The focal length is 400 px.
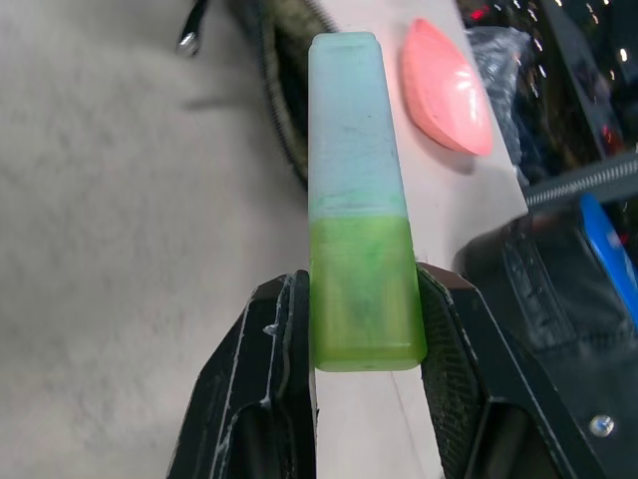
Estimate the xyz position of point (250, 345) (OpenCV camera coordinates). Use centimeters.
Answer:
(-1.0, 1.7, 6.5)

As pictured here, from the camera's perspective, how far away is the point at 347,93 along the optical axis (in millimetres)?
122

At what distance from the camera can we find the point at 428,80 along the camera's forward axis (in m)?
0.44

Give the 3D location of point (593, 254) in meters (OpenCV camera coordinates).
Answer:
(0.202, 0.010, 0.282)

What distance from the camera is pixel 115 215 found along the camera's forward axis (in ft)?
0.60

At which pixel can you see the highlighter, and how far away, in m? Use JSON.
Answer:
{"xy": [357, 199], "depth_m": 0.100}

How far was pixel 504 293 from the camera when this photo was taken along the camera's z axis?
32.0cm

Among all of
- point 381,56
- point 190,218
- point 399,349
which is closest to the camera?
point 399,349

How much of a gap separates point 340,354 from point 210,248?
146mm

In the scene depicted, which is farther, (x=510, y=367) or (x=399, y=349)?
(x=399, y=349)

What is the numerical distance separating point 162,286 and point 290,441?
0.474 ft

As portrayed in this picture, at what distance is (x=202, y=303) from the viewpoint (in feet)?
0.65

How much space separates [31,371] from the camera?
5.67 inches

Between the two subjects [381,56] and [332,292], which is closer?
[332,292]

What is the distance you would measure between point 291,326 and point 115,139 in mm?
169

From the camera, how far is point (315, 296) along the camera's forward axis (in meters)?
0.09

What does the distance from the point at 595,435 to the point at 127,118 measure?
1.274 ft

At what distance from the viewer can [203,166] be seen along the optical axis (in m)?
0.23
